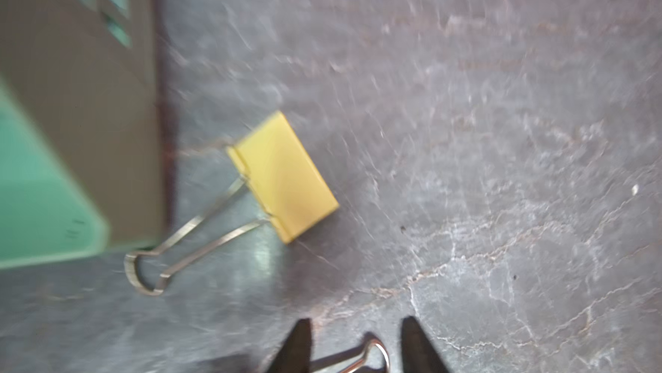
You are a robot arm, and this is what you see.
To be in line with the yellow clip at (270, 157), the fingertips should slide 4cm to the left.
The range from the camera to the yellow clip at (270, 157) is 12cm.
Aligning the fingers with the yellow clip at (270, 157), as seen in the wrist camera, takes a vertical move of 5cm up.
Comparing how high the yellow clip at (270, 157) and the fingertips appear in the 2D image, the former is higher.
